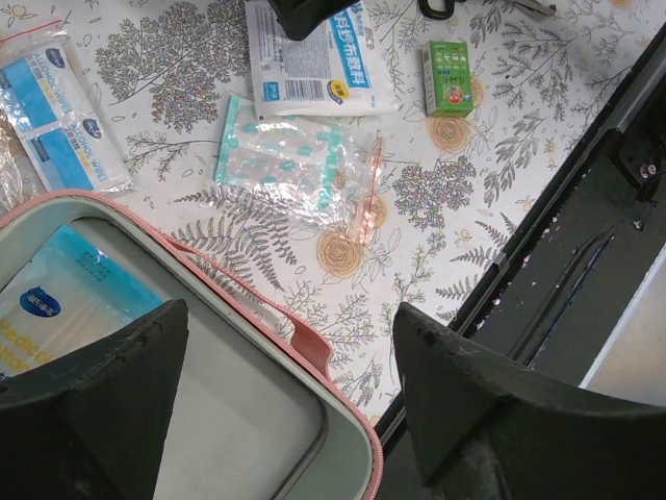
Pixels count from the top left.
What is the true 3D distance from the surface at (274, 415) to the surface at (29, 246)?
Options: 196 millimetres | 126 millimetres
196 millimetres
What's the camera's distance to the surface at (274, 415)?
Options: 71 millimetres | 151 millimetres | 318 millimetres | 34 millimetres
318 millimetres
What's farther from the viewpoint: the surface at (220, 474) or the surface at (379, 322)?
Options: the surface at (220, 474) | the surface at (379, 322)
the surface at (379, 322)
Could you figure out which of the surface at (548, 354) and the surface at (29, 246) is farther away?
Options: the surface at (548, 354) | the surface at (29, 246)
the surface at (548, 354)
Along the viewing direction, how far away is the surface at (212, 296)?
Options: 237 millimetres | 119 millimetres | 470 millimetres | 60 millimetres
237 millimetres
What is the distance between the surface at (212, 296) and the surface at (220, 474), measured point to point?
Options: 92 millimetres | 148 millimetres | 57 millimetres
148 millimetres
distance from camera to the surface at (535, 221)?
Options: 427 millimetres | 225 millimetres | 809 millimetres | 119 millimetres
427 millimetres
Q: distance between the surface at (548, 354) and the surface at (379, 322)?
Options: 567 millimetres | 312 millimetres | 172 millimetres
172 millimetres
